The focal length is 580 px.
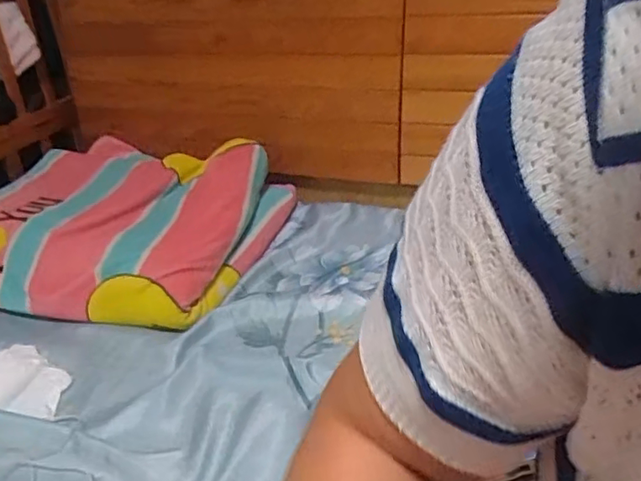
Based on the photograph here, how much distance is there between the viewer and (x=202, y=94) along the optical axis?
3.523 ft

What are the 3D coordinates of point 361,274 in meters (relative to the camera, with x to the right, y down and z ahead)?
(0.067, 0.056, 0.954)

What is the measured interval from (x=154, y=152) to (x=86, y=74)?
0.204m

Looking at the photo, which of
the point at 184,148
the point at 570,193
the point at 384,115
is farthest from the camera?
the point at 184,148

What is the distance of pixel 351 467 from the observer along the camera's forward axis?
290mm

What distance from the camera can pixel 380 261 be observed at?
0.973 m

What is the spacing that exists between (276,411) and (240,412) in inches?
1.82

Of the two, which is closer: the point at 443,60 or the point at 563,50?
the point at 563,50

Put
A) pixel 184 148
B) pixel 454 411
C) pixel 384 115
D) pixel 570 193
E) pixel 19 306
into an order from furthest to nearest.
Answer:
pixel 184 148, pixel 384 115, pixel 19 306, pixel 454 411, pixel 570 193

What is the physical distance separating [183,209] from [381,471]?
682 millimetres

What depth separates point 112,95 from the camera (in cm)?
116.8

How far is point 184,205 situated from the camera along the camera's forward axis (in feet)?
2.999

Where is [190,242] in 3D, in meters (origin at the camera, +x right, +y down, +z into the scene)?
(-0.200, 0.003, 0.875)

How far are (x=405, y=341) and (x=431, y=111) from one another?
834 mm

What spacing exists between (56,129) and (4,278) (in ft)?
1.387

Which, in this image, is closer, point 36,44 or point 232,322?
point 232,322

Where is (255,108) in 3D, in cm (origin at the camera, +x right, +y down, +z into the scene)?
(-12.3, -25.1, 109.0)

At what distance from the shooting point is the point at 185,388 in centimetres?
75.1

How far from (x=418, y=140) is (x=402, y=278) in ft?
2.741

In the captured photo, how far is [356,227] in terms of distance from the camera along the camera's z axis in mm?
1085

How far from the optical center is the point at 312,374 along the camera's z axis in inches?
29.52

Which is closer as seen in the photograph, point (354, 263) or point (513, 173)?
point (513, 173)

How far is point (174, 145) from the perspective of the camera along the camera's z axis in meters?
1.187
